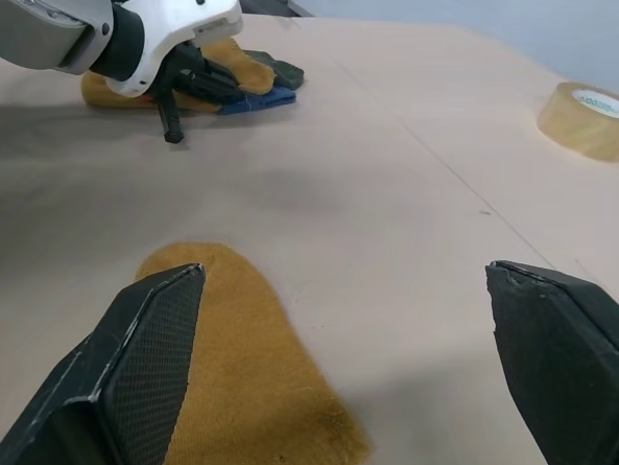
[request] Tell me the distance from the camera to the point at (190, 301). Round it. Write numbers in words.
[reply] nine centimetres
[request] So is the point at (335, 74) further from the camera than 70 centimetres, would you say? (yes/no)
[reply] no
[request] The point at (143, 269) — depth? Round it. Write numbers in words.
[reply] twenty-three centimetres
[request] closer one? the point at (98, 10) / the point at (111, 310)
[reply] the point at (111, 310)
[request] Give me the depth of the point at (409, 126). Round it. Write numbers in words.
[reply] forty-three centimetres
